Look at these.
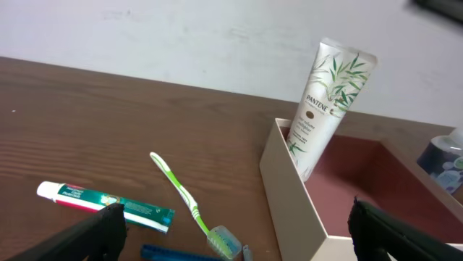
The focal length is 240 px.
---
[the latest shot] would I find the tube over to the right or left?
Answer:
left
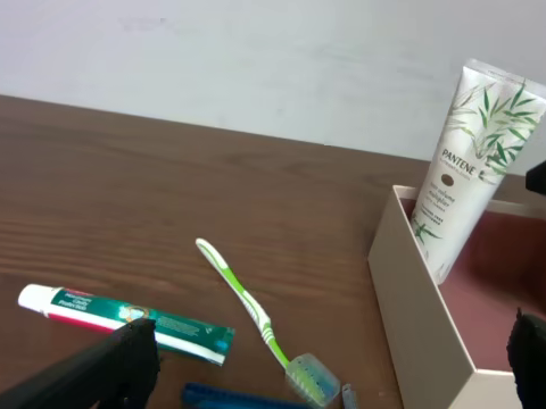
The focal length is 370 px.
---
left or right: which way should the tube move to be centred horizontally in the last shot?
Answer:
right
